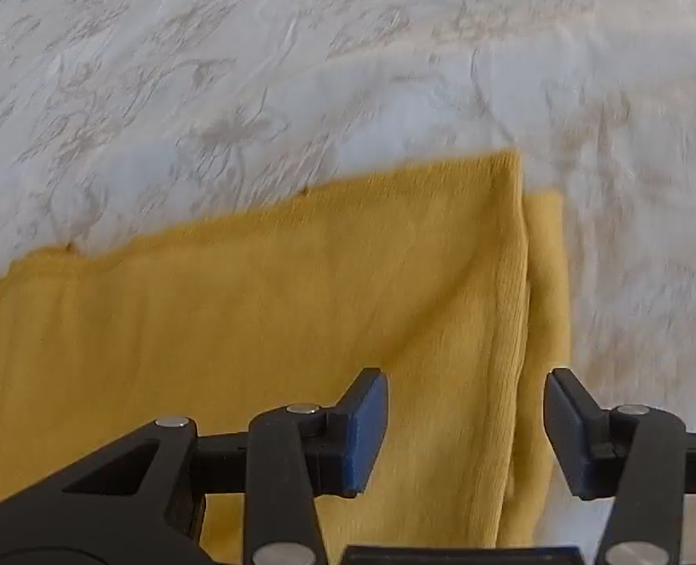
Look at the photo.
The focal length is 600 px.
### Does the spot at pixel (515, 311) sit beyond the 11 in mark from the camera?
no

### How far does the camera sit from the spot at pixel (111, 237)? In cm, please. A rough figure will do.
37 cm

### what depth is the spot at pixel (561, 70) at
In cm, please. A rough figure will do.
26 cm

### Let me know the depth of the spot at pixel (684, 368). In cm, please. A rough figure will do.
18 cm

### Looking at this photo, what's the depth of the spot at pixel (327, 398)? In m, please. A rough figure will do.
0.23 m

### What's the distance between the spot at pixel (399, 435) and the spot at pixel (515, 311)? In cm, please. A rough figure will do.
6 cm

